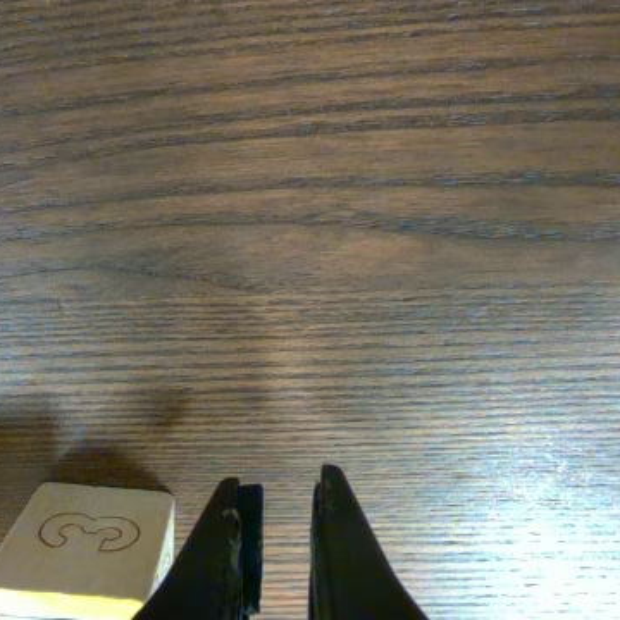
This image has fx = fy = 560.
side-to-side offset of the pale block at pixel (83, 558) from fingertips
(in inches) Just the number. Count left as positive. 1.3
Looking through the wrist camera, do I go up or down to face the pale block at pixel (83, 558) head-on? down
